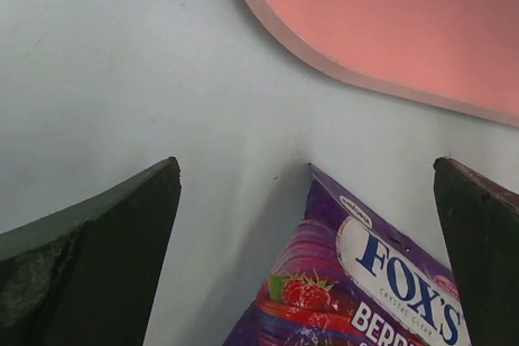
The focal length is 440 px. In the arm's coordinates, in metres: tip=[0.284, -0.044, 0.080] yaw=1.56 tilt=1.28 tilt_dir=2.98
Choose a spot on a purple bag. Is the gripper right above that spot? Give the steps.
Purple bag: at (362, 305)
Spot straight below the gripper: (239, 200)
Offset right in the picture ≈ 0.046 m
Offset up in the picture ≈ -0.046 m
Picture right, in the arm's axes = (cos(yaw), sin(yaw)) = (cos(1.56), sin(1.56)) = (0.011, 1.000)
Picture up, in the arm's axes = (-sin(yaw), cos(yaw)) = (-1.000, 0.011)
Move = offset right × picture right + offset up × picture up = 0.046 × (0.011, 1.000) + (-0.046) × (-1.000, 0.011) = (0.047, 0.045) m
Goal = tip + move = (0.284, -0.044) + (0.047, 0.045) = (0.331, 0.001) m
Length of the move = √(0.047² + 0.045²) = 0.065 m
Lined up (within 0.02 m)? 0.065 ≥ 0.02, so no
